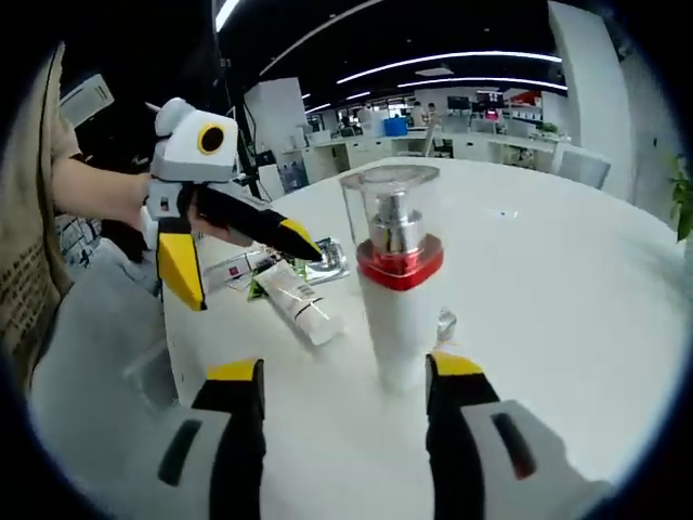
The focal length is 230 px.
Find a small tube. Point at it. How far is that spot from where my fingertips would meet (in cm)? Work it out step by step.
Where the fingertips would meet: at (363, 351), depth: about 12.8 cm
Small tube: at (295, 297), depth: about 25.4 cm
Forward = object depth - fingertip depth = 25.4 - 12.8 = 12.6 cm
Right of the fingertips: about -6.8 cm
Down from the fingertips: about -1.2 cm
Straight-line distance = sqrt(forward^2 + right^2 + down^2) = sqrt(12.6^2 + (-6.8)^2 + (-1.2)^2) = 14.4 cm
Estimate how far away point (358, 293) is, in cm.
28.5
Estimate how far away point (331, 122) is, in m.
5.183
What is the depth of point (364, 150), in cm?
272.0
